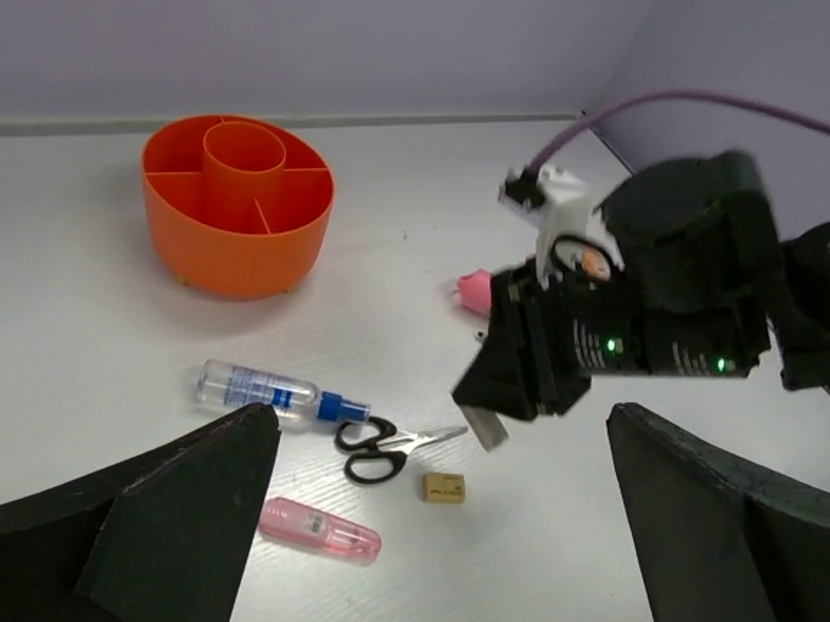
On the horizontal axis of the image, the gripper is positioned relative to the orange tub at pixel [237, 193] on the right.
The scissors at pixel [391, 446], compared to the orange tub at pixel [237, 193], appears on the right side in the image.
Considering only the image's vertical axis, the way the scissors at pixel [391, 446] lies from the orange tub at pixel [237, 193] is down.
